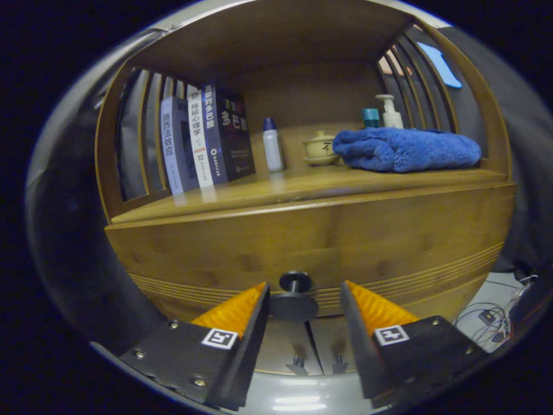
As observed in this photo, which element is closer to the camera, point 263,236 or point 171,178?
point 263,236

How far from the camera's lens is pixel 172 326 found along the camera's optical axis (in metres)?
0.063

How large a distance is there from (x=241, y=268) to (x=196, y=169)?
11.21 inches

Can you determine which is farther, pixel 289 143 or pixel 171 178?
pixel 289 143

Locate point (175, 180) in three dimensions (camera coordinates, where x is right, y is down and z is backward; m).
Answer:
(-0.207, -0.063, -0.342)

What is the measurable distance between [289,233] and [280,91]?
0.470 meters

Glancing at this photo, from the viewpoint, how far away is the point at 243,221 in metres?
0.139

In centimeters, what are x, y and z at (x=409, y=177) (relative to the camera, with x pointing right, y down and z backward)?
(10.9, -3.0, -12.7)

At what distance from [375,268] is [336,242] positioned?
4.5 cm

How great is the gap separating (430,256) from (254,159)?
0.456m

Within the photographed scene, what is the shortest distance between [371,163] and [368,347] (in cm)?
18.9

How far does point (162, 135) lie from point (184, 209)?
27.3 centimetres

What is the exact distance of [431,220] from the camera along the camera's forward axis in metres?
0.111

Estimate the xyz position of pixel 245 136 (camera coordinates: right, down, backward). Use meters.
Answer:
(-0.084, -0.203, -0.440)

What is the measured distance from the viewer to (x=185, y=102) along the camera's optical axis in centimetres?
33.2

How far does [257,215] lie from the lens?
136 millimetres

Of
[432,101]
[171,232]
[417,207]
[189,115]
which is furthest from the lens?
[189,115]

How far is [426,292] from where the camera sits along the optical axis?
12.8 cm

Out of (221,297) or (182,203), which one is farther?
(182,203)

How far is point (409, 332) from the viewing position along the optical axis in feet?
0.155

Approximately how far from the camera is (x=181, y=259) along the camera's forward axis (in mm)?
166

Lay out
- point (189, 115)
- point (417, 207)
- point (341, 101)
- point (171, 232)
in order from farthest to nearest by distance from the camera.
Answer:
point (341, 101)
point (189, 115)
point (171, 232)
point (417, 207)

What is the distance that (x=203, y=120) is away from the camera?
32.1 centimetres
